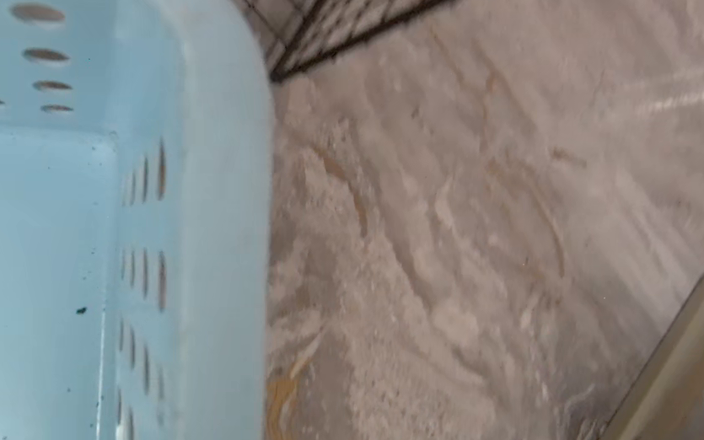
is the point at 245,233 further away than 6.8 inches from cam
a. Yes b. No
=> b.
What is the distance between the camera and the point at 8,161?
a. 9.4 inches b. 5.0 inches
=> b.
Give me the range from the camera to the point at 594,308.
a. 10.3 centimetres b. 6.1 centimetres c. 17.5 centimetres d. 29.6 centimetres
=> d.
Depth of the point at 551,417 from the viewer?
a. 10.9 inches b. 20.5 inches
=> a.
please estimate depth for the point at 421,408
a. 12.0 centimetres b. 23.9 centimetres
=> b.
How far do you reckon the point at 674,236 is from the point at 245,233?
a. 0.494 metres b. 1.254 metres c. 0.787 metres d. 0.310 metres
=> d.
